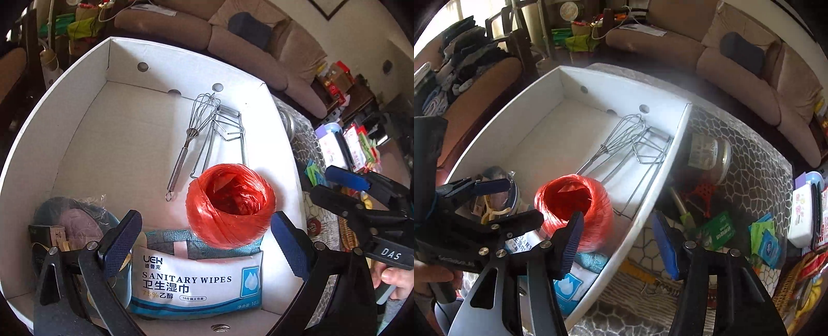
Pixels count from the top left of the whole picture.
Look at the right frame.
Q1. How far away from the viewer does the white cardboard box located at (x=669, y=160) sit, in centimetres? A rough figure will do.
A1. The depth is 17cm.

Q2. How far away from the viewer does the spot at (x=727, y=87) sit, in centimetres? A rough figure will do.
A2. The depth is 64cm.

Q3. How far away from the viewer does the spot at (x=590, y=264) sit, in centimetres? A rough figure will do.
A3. The depth is 19cm.

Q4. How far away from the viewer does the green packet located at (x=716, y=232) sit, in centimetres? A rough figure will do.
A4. The depth is 23cm.

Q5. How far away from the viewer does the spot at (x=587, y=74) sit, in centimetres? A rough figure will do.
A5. The depth is 28cm.

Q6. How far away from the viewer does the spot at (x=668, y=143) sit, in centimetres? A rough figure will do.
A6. The depth is 30cm.

